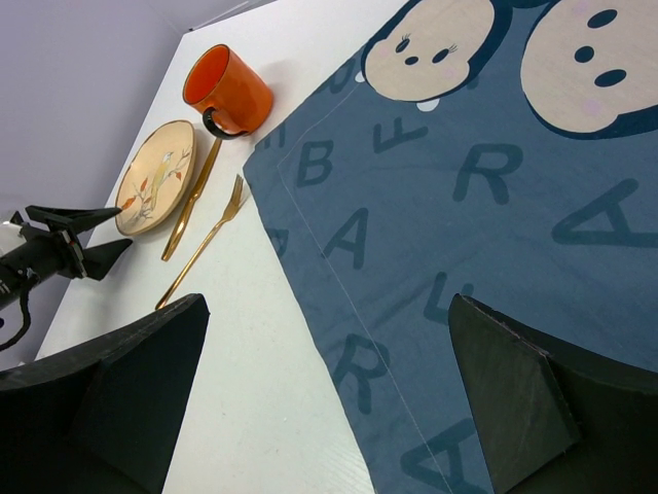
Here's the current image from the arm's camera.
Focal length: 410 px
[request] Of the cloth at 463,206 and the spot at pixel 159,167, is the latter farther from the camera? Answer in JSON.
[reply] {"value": true}
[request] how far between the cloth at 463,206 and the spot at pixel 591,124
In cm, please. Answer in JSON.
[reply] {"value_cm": 11}
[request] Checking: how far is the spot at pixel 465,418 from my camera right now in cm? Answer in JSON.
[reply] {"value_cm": 27}
